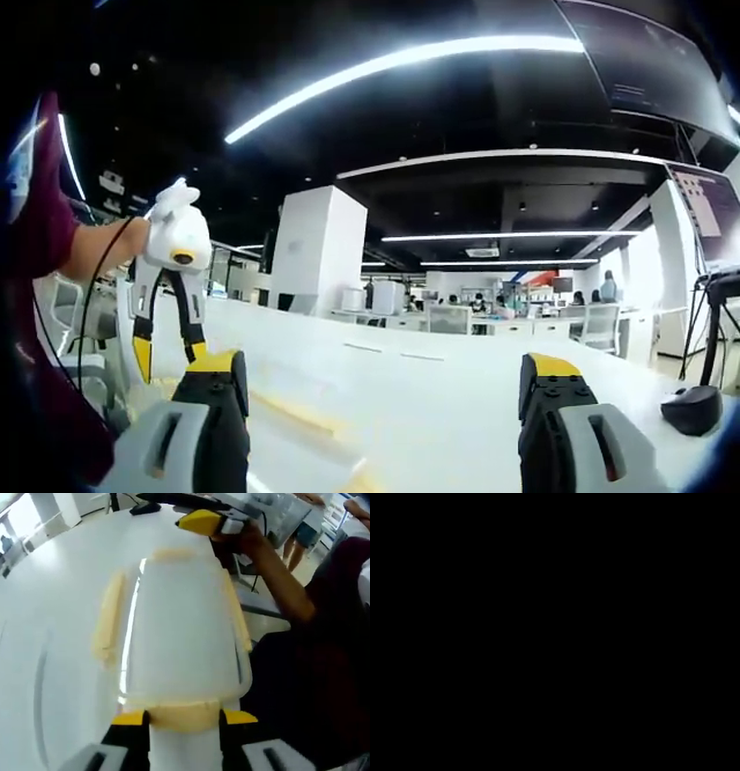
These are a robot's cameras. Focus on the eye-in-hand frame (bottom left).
**At what distance from the camera does the surface at 257,549 appear?
a: 52 centimetres
b: 11 centimetres
c: 24 centimetres
d: 113 centimetres**
c

**what is distance of the surface at 190,643 to the camera
a: 15 centimetres
b: 10 centimetres**
a

**Say the depth of the storage box at pixel 183,629.
a: 25 centimetres
b: 6 centimetres
c: 16 centimetres
d: 10 centimetres**
c

**Of the surface at 89,698 and the surface at 66,653, which one is farther from the camera?
a: the surface at 66,653
b: the surface at 89,698**
a

**Is the surface at 210,665 or the surface at 75,619 the nearer one?
a: the surface at 75,619
b: the surface at 210,665**
b

